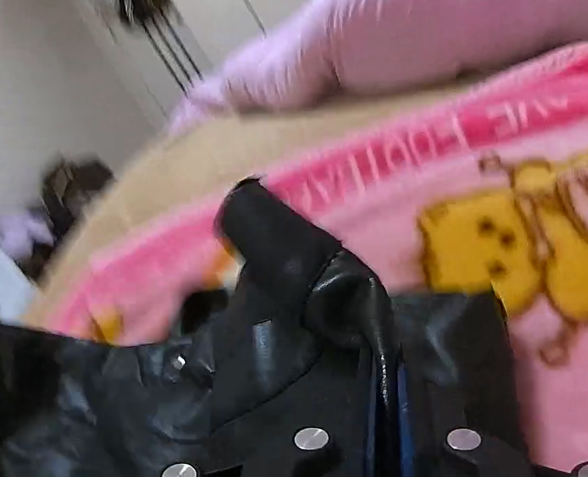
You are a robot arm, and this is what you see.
Guess how far the surface at (381, 166) is from the lens. [centimetres] Use a full sentence.
The distance from the camera to the surface at (381, 166) is 44 centimeters.
Guess how far the surface at (217, 55) is from the lens. [centimetres] Use a full sentence.
The distance from the camera to the surface at (217, 55) is 247 centimeters.
Guess how far the surface at (48, 217) is from the lens. [centimetres] Use a full sentence.
The distance from the camera to the surface at (48, 217) is 187 centimeters.
Guess how far the surface at (181, 63) is from the lens. [centimetres] Use a full sentence.
The distance from the camera to the surface at (181, 63) is 309 centimeters.
